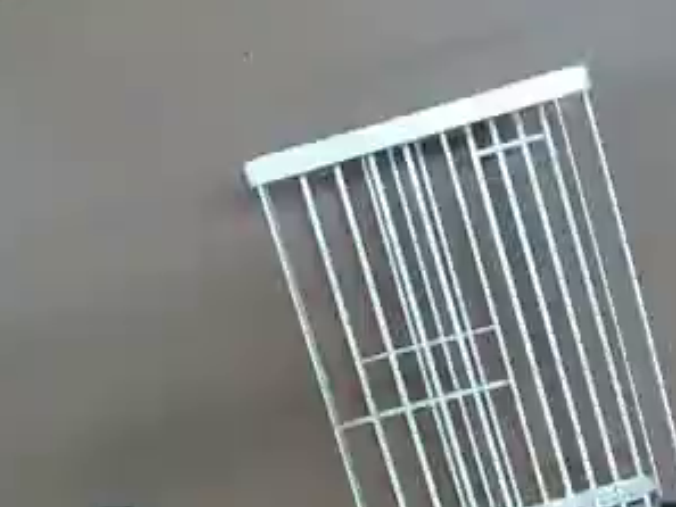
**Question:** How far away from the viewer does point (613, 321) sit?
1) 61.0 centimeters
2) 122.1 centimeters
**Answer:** 1

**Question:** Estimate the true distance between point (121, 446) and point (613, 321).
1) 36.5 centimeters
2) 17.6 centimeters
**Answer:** 1

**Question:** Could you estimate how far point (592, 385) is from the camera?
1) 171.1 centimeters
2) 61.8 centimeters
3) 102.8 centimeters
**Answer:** 2

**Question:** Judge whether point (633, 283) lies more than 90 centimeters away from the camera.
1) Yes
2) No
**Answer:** 2

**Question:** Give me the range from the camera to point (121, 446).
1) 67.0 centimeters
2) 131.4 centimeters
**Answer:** 1

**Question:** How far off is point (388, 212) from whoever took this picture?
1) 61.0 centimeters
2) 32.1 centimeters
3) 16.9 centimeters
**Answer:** 1

